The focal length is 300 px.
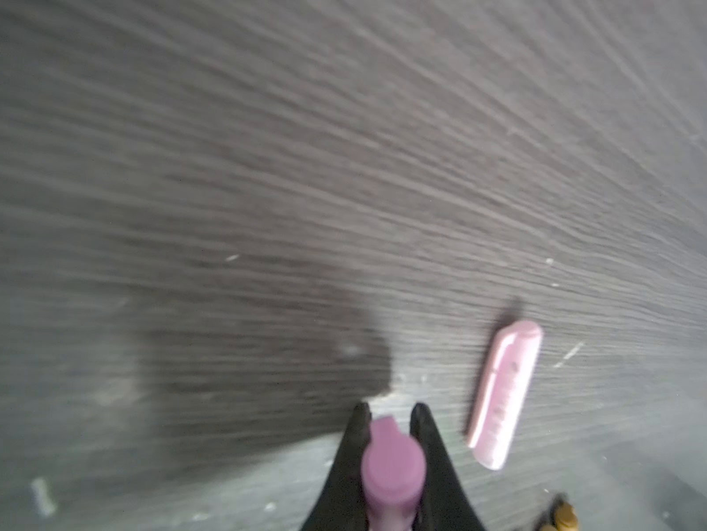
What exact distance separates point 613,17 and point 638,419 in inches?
9.50

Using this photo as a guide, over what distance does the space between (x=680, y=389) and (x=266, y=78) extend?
0.345 meters

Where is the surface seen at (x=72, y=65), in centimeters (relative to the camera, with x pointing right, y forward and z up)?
(-4.9, 5.8, 3.3)

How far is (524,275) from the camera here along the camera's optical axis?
11.3 cm

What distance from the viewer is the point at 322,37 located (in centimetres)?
6.8

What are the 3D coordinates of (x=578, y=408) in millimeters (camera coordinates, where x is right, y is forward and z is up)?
(129, 158, -76)

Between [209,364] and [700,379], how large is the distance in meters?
0.373

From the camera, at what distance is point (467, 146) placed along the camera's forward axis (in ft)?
0.290

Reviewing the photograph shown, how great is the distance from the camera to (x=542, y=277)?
0.117 meters

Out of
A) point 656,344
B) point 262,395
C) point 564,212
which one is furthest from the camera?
point 656,344

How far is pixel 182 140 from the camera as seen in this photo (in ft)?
0.215

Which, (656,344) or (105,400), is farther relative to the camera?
(656,344)

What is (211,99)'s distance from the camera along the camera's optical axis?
2.57 inches

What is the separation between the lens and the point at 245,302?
0.079 metres

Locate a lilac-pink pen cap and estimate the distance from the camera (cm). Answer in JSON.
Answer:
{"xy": [392, 459], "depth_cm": 6.2}

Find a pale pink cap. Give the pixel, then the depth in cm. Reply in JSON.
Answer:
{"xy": [504, 395], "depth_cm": 11.3}

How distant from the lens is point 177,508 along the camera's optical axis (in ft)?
0.291

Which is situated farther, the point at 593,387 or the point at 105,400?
the point at 593,387

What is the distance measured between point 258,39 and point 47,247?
0.185 feet
